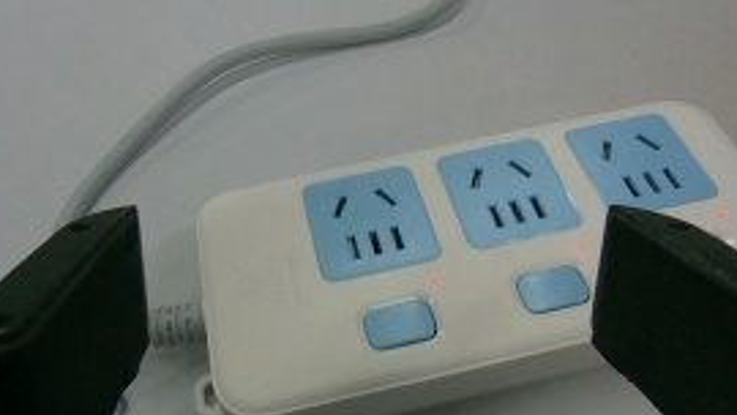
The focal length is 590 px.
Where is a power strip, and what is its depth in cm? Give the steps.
Pixel: (399, 271)
Endpoints: (473, 142), (531, 381)
Size in the image = √((531 − 473)² + (381 − 142)²) = 246 px
Physical size ≈ 7.2 cm
Distance = focal length × physical size ÷ size in the image = 590 × 7.2 ÷ 246 = 17.3 cm
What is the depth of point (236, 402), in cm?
14.5
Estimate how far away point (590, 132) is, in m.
0.186
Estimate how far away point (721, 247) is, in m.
0.081
